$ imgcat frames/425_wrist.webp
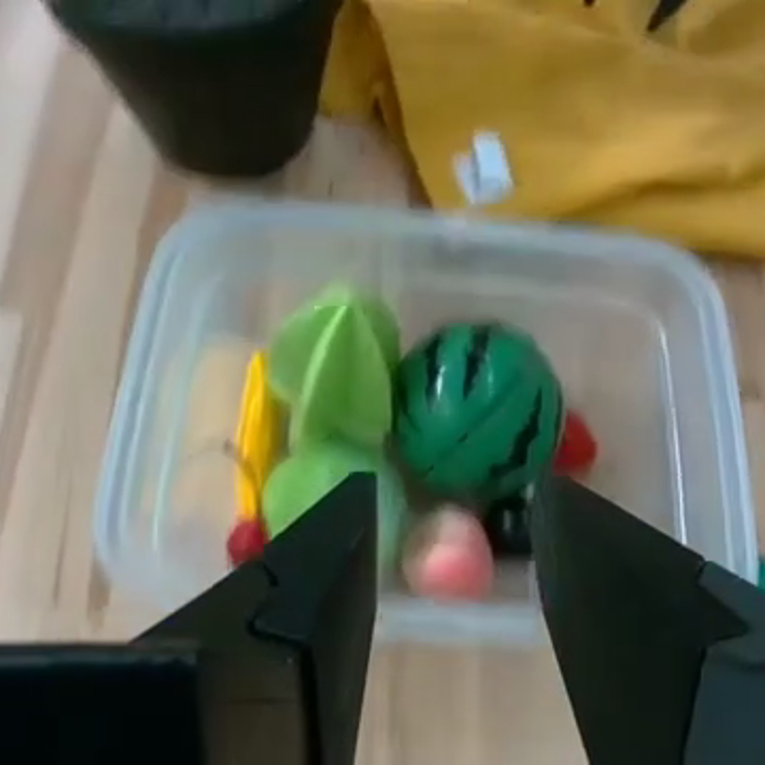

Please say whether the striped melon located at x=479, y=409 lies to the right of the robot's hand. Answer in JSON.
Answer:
{"answer": true}
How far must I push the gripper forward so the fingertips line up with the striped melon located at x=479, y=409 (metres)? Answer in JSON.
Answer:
{"answer_m": 0.107}
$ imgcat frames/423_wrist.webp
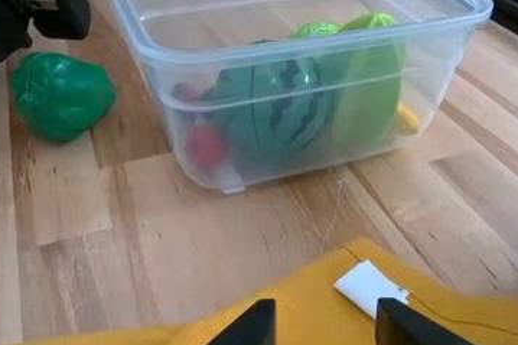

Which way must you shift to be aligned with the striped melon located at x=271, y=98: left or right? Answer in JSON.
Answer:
{"answer": "left"}
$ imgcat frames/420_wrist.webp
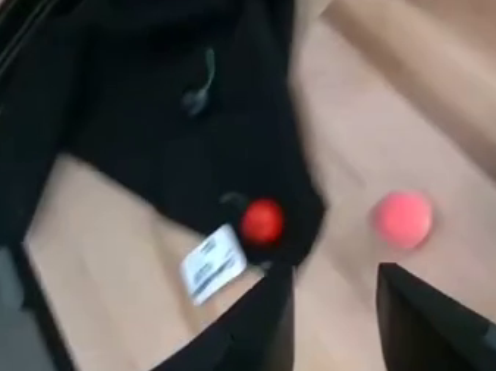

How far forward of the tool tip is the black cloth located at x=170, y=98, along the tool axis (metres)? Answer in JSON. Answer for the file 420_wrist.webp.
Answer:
{"answer_m": 0.268}
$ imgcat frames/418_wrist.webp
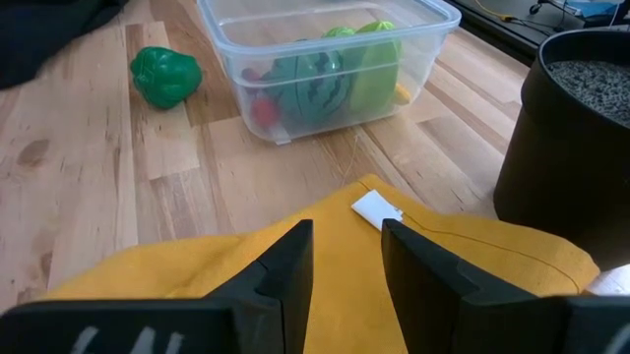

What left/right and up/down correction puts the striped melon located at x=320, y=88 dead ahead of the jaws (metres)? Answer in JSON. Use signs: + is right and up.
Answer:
{"right_m": -0.010, "up_m": 0.036}
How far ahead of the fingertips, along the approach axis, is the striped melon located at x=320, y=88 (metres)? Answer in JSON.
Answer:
{"answer_m": 0.134}
